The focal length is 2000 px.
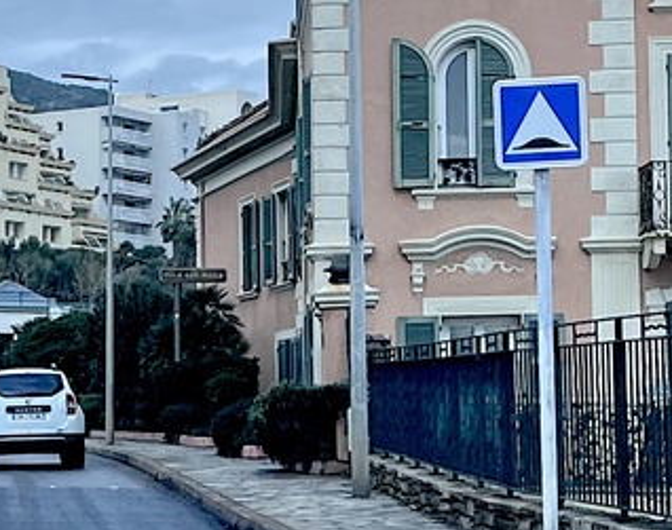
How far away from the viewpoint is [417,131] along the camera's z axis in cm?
2923

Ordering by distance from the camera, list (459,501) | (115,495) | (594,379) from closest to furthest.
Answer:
(594,379) < (459,501) < (115,495)

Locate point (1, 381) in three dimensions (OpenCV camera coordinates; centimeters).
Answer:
(-565, 197, 3362)

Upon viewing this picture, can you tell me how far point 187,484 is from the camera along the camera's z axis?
26391mm

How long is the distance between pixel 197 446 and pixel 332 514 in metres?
21.6

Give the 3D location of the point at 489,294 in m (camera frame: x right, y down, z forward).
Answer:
(2.24, 0.43, 29.51)

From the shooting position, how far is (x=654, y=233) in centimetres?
2887

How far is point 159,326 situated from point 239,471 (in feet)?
57.4

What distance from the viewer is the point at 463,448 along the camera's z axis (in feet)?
62.0

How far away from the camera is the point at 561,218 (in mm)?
29493

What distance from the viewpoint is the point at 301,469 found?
28.4 m

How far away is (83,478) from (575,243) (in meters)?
8.33

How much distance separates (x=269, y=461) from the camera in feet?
106

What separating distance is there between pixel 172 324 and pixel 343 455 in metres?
18.3

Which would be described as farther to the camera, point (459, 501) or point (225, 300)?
point (225, 300)

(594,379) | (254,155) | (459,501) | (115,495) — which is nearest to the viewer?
(594,379)

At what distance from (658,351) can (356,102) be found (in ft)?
36.3

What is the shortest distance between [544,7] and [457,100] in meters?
1.87

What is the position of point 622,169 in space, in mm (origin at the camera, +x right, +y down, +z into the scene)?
(4179, -1394, 29538)

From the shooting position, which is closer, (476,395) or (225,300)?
(476,395)

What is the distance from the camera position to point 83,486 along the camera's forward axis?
28.1 m

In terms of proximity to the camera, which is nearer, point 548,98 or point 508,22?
point 548,98

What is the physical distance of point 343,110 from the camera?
29483 millimetres
